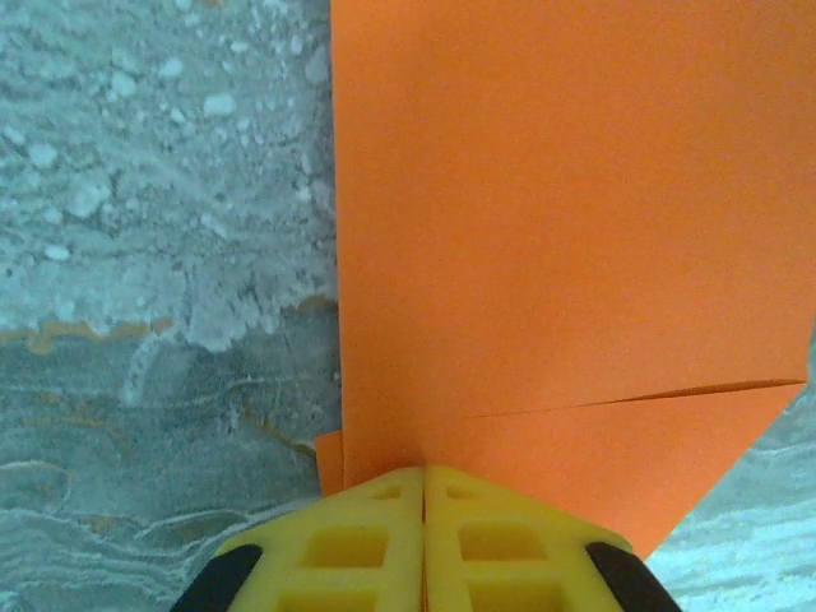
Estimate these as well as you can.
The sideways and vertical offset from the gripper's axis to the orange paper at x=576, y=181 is 3 cm to the right and 5 cm up.
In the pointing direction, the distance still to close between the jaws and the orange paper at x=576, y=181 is 2 cm.
